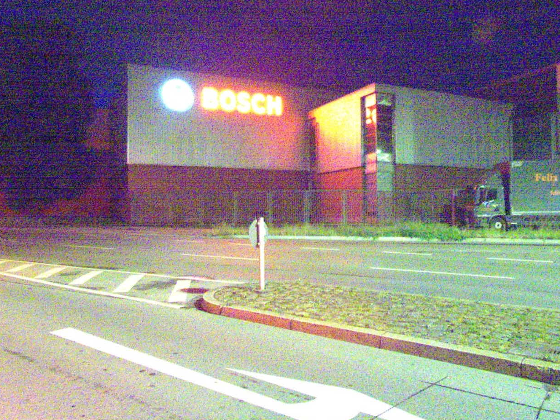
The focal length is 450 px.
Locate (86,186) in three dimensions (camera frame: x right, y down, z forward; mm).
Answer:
(-19933, -2386, 47112)

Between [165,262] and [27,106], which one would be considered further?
[27,106]

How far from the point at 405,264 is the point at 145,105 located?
2806 centimetres

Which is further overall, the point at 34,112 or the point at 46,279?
the point at 34,112

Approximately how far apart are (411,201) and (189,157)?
1695cm

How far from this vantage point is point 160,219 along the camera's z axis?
3444 centimetres

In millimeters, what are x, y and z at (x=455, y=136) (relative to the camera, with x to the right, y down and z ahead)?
(13234, -5377, 33887)

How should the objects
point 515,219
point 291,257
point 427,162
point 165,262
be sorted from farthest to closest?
point 427,162, point 515,219, point 291,257, point 165,262

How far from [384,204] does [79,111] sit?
86.3ft

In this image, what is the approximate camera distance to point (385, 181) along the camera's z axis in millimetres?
31471

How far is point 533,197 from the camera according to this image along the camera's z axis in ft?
77.3

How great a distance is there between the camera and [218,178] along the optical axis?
119ft

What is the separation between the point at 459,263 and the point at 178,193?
1066 inches

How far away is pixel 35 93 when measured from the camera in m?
42.9

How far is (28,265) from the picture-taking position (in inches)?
451

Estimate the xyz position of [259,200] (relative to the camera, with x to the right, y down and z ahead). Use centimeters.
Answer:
(-166, -75, 3792)

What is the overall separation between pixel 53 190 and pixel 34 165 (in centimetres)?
273

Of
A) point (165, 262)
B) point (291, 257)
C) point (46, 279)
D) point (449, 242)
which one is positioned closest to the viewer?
point (46, 279)

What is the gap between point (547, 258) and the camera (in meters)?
12.1

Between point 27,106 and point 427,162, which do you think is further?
point 27,106

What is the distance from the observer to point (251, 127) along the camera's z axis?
37632 mm

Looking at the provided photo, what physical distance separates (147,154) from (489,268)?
28.6 meters

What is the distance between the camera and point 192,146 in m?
35.5
